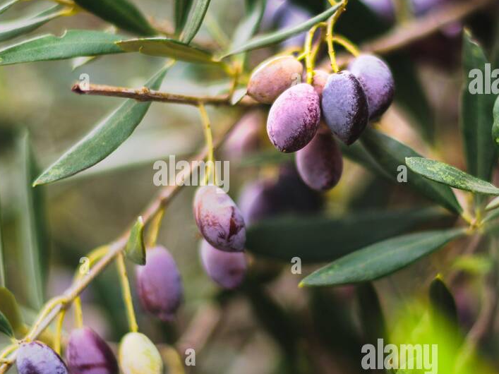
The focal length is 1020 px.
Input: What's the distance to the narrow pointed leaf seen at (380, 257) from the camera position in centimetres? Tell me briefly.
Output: Around 28.1 centimeters.
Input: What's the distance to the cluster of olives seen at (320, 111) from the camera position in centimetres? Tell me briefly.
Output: Around 25.6 centimeters.
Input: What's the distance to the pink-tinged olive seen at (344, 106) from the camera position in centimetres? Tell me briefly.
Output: Around 24.6 centimeters.
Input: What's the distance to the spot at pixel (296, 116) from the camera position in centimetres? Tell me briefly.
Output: Around 24.6 centimeters.
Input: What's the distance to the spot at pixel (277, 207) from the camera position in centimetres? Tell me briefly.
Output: Around 34.9 centimeters.
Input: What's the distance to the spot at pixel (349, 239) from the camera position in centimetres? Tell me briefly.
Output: Around 32.0 centimeters.
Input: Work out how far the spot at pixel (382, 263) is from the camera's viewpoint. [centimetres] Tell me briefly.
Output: About 28.0 centimeters.
